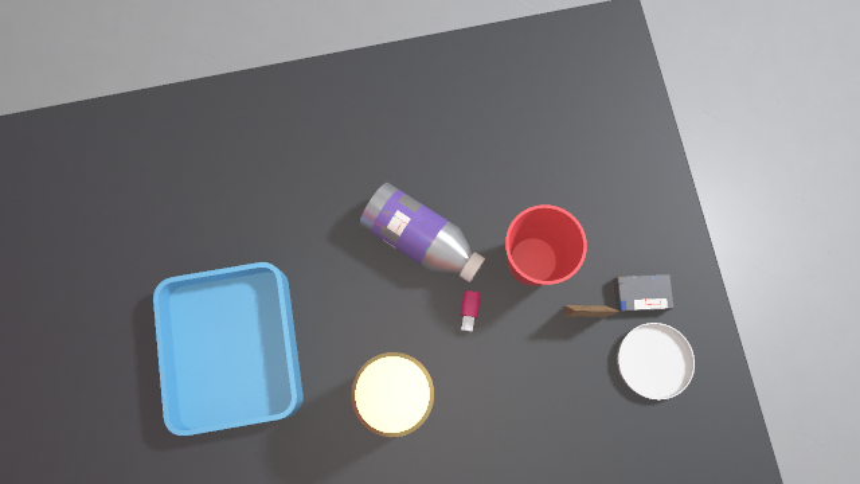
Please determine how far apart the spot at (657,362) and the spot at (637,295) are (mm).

73

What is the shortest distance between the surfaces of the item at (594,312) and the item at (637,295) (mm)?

11

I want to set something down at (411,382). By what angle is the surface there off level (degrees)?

0

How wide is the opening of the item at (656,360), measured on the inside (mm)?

76

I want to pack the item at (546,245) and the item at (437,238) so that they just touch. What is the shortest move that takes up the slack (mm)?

22

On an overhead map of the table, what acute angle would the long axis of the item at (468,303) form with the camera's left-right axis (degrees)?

81

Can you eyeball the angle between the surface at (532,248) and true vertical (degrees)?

90

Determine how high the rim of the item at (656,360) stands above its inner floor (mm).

9

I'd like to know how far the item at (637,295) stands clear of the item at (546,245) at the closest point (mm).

58

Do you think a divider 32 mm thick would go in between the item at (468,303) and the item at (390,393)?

Yes

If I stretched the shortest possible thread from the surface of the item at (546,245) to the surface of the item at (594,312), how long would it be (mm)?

31

